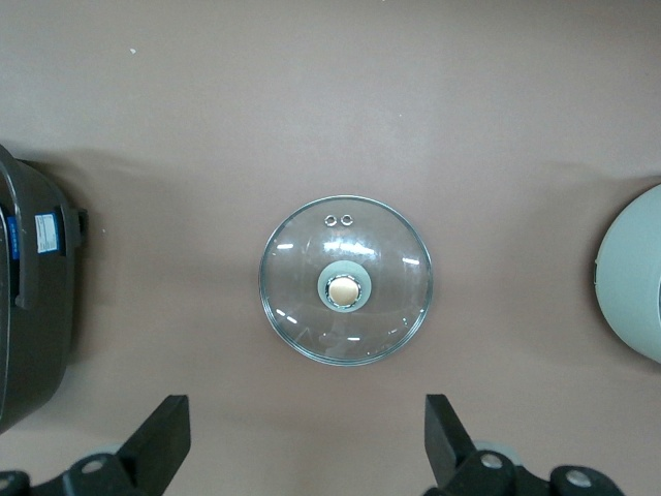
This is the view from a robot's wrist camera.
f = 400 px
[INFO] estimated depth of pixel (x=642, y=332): 47.0 cm
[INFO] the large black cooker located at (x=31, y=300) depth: 41.0 cm
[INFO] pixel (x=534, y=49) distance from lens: 48.9 cm
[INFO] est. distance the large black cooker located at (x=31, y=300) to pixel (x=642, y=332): 68.3 cm
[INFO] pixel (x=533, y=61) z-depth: 49.1 cm
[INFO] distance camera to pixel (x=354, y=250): 52.2 cm
